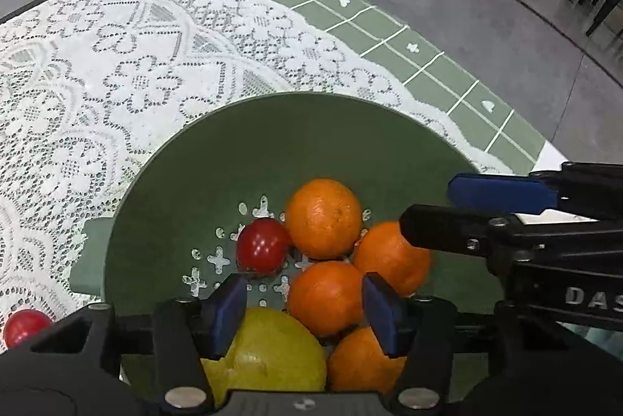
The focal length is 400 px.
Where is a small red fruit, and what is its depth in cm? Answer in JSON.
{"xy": [264, 246], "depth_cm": 21.5}
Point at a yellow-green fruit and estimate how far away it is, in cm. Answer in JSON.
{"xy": [270, 356], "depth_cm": 15.0}
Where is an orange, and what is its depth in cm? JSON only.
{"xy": [326, 298], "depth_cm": 19.1}
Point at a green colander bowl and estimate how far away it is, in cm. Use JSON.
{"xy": [206, 172], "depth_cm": 20.4}
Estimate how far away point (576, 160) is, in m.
1.009
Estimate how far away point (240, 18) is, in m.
0.364
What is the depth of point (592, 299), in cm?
8.7
